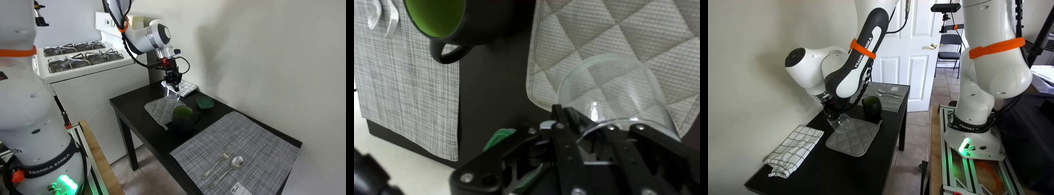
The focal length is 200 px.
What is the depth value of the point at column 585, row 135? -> 12.6 cm
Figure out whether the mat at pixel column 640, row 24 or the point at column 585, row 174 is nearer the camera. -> the point at column 585, row 174
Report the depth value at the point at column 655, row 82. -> 21.8 cm
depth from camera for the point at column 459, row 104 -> 37.8 cm
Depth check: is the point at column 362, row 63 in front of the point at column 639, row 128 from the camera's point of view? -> no
